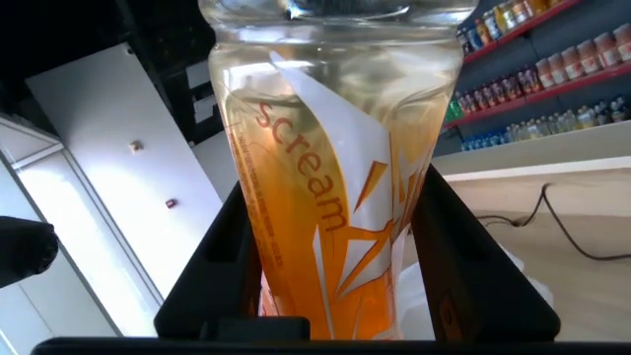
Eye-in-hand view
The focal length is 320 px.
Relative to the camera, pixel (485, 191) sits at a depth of 840 mm.
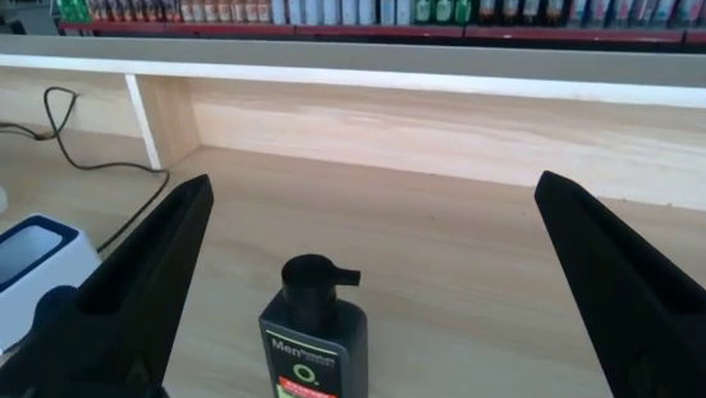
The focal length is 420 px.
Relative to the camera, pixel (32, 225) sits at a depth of 398 mm.
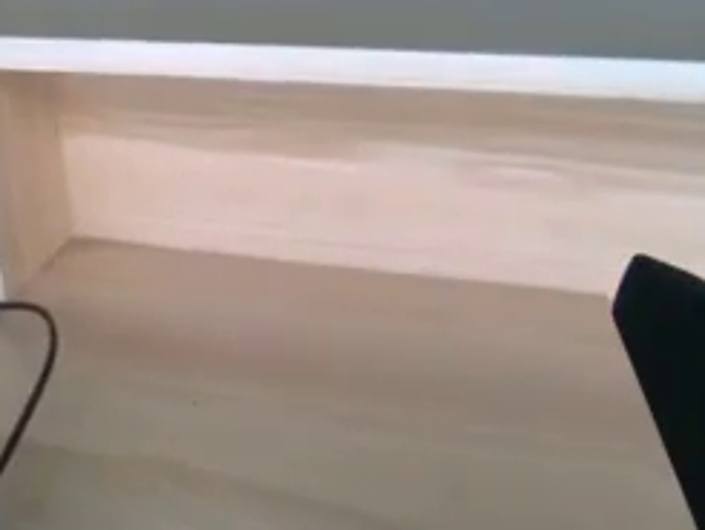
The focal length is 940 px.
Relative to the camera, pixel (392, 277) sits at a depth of 576 mm.
